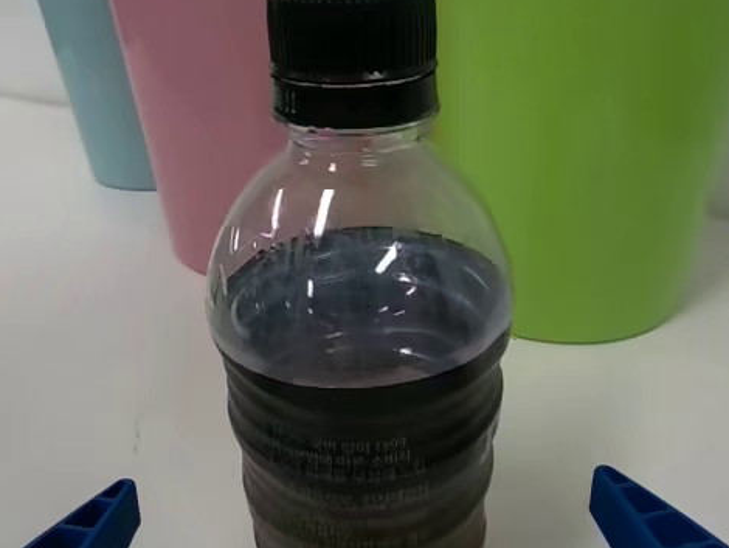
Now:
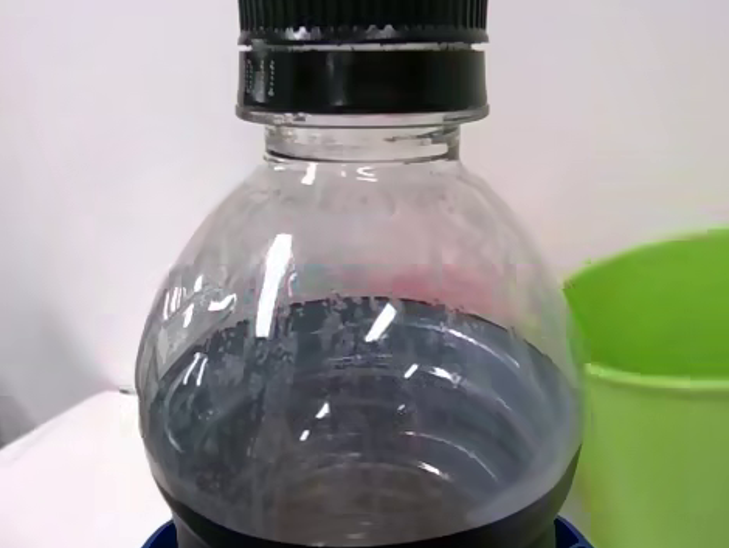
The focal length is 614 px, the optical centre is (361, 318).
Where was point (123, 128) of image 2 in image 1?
out of view
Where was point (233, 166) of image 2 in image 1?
out of view
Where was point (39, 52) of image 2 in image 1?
out of view
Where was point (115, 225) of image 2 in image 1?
out of view
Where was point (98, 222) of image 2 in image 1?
out of view
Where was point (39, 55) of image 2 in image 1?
out of view
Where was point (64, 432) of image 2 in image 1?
out of view
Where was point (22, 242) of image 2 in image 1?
out of view
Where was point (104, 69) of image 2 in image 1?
out of view
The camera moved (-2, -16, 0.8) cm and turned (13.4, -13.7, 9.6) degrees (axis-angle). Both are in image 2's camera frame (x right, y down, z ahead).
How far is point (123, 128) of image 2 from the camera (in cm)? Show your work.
Match in image 1: out of view, so can't triangulate
Depth by eye ≈ 70.9 cm
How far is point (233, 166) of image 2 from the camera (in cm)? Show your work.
Match in image 1: out of view, so can't triangulate
Depth by eye ≈ 62.9 cm
